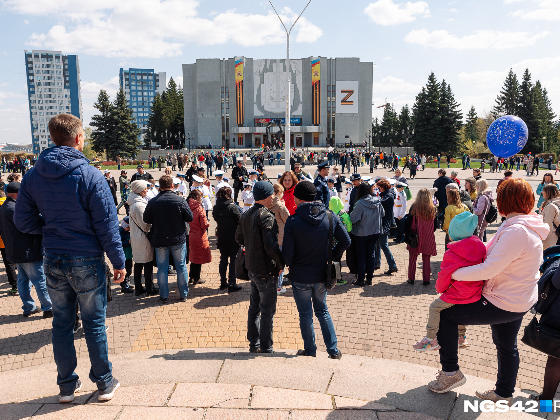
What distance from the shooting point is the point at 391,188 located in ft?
26.4

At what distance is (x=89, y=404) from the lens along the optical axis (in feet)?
9.74

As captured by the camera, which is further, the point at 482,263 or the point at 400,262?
the point at 400,262

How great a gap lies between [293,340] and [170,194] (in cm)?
270

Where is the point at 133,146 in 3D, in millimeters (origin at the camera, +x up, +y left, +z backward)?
(8855, 20308, -53366)

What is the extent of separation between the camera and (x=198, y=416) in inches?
110

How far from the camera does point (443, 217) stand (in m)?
8.16

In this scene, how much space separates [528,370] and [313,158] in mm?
42286

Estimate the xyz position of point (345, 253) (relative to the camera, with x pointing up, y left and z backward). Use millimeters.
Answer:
(-957, -1454, -8647)

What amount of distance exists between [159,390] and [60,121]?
2248mm

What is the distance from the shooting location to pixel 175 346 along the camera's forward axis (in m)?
4.63

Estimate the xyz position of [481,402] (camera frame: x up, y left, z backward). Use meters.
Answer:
(-1.50, -1.57, -3.06)

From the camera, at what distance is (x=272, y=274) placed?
4.00 metres

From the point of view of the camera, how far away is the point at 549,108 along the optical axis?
75268 mm

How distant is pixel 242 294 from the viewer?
6.40 m

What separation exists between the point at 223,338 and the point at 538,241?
353 cm

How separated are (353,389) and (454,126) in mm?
56720

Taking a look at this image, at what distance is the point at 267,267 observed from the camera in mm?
3955

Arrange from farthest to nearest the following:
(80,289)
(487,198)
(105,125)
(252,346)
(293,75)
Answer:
1. (293,75)
2. (105,125)
3. (487,198)
4. (252,346)
5. (80,289)

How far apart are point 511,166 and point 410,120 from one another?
115 ft

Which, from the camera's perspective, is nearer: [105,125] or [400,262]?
[400,262]

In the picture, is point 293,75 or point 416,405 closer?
point 416,405

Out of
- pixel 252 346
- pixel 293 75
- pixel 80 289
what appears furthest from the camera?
pixel 293 75
